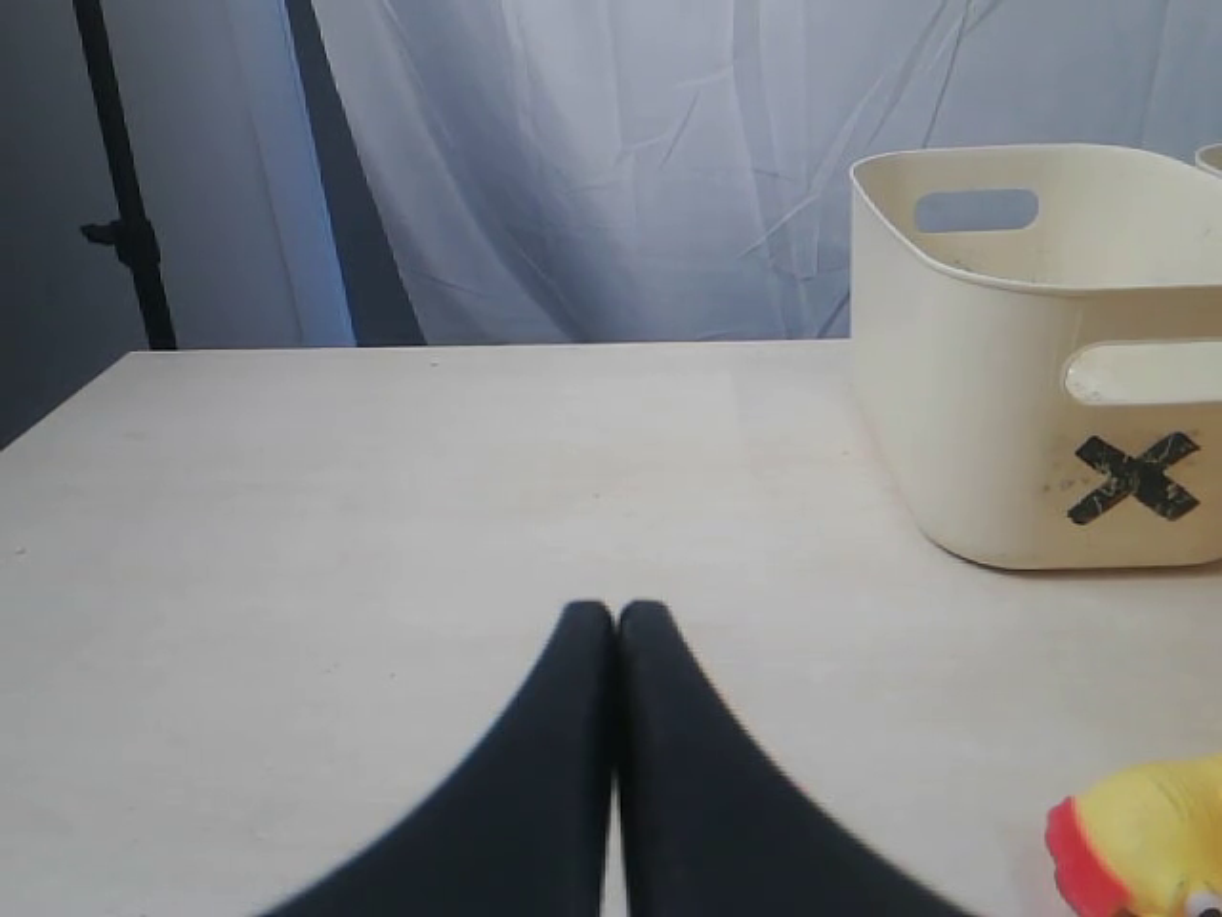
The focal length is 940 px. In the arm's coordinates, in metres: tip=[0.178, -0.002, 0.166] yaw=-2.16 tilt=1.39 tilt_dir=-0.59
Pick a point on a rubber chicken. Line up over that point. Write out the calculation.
Rubber chicken: at (1135, 841)
Where the gripper would land: below the image
Offset right in the image: about 0.149 m
Offset up in the image: about 0.088 m
Image right, in the arm's axes = (cos(yaw), sin(yaw)) = (cos(-2.16), sin(-2.16)) = (-0.556, -0.831)
Image up, in the arm's axes = (-sin(yaw), cos(yaw)) = (0.831, -0.556)
Move = offset right * image right + offset up * image up = 0.149 * (-0.556, -0.831) + 0.088 * (0.831, -0.556) = (-0.010, -0.173) m
New position = tip + move = (0.178, -0.002) + (-0.010, -0.173) = (0.168, -0.175) m
Length of the move = sqrt((-0.010)^2 + (-0.173)^2) = 0.173 m
Lined up before moving (within 0.02 m)? 0.173 >= 0.02, so no
